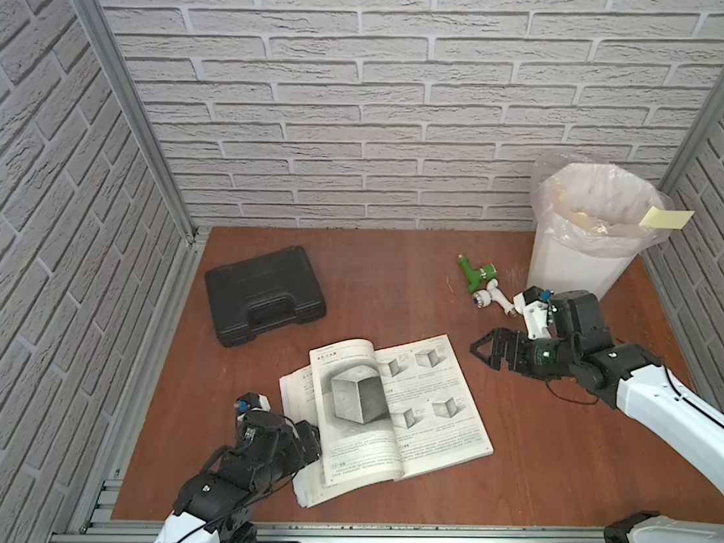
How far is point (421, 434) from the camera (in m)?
0.887
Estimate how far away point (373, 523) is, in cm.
80.8
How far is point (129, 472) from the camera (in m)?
0.853
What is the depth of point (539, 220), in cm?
90.0
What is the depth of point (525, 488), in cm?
84.0
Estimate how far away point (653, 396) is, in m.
0.545
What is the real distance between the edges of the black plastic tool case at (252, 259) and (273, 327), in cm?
16.9
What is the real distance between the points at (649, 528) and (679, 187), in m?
0.799
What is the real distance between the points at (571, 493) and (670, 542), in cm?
26.6
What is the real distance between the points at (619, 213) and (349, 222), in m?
0.640
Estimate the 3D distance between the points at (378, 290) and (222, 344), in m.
0.361
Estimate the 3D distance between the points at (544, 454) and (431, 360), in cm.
27.5
